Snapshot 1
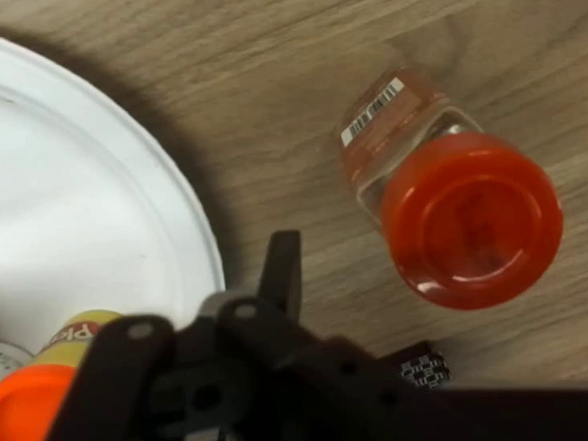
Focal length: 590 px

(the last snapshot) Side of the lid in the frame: right.
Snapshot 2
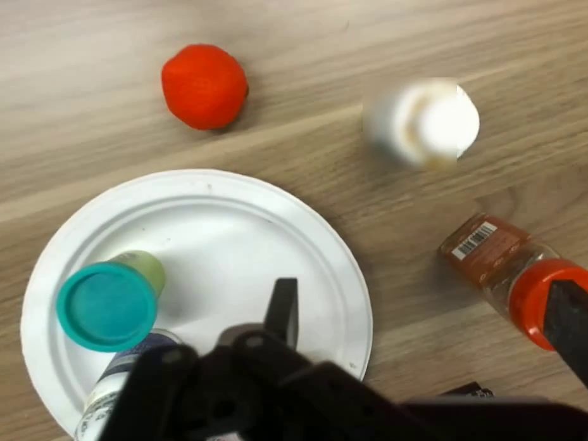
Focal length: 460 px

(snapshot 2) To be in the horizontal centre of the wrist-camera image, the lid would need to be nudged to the right.
